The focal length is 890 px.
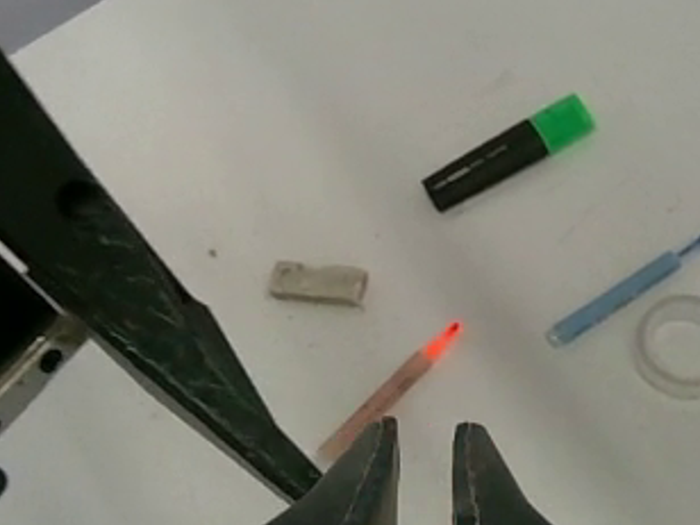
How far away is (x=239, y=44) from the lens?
637mm

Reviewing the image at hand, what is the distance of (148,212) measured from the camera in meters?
0.588

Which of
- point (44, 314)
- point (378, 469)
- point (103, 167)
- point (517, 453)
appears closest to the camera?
point (378, 469)

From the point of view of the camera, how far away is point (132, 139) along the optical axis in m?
0.622

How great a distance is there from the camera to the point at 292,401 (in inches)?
19.49

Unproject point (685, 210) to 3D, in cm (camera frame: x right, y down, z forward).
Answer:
(18.7, -3.0, 48.3)

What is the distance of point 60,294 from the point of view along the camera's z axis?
0.549 ft

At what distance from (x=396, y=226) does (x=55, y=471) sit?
0.783 ft

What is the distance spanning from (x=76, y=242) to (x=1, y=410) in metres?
0.063

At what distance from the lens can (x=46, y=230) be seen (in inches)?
6.38

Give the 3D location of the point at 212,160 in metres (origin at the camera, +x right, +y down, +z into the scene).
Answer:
(-0.086, -0.064, 0.594)

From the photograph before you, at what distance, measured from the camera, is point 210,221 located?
1.871ft

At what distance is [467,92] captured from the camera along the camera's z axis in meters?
0.564

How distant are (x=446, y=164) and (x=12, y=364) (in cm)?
36.5

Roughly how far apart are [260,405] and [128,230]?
40mm

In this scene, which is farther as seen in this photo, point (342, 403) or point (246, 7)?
point (246, 7)

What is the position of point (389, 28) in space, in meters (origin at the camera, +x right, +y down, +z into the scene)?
(0.028, -0.154, 0.607)

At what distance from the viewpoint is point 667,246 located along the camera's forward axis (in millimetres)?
475

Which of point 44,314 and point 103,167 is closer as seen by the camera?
point 44,314

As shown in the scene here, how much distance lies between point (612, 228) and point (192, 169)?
27.1cm

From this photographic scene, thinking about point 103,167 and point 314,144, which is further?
point 103,167

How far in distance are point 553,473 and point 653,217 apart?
0.516ft

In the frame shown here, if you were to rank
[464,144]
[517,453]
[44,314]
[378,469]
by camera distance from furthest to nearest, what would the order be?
[464,144] → [517,453] → [44,314] → [378,469]
